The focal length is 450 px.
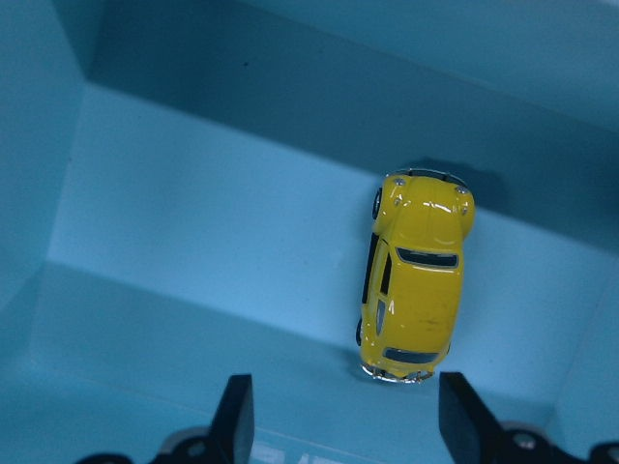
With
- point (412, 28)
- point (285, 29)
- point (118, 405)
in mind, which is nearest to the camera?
point (412, 28)

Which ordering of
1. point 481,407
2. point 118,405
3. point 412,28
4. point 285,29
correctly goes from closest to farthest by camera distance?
1. point 481,407
2. point 412,28
3. point 285,29
4. point 118,405

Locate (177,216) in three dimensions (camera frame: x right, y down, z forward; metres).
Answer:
(-0.074, -0.007, 0.240)

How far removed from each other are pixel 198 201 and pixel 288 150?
5.5cm

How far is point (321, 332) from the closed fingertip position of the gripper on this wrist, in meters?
0.092

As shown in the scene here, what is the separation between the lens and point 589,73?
0.179 metres

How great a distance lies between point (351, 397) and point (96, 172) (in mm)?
188

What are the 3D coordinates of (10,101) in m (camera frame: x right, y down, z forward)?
(-0.125, -0.053, 0.182)

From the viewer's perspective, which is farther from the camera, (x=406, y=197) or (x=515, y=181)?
(x=515, y=181)

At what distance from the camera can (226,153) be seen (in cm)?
23.5

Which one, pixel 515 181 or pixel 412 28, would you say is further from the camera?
pixel 515 181

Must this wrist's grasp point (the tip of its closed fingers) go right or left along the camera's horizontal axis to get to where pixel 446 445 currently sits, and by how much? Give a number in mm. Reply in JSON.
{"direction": "right", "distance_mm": 21}

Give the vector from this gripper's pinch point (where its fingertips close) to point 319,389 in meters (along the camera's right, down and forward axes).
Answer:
(-0.008, 0.032, 0.097)

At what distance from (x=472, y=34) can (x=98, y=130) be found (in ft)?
0.609

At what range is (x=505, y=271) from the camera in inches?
9.73

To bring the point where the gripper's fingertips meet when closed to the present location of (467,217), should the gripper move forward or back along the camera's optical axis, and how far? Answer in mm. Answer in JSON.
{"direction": "forward", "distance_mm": 39}

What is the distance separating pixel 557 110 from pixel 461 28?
0.090 meters

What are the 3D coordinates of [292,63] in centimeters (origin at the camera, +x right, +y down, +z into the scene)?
(-1.2, -8.4, 22.8)

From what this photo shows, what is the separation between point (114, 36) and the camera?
0.224 metres

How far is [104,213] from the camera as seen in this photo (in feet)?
0.784

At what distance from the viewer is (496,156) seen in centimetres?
23.6

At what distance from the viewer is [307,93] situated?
230 millimetres

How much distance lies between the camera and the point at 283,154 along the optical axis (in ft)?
0.771

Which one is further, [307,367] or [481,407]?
[307,367]

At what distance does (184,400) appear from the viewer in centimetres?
25.7

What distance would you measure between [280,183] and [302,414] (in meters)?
0.134

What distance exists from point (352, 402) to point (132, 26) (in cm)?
23.4
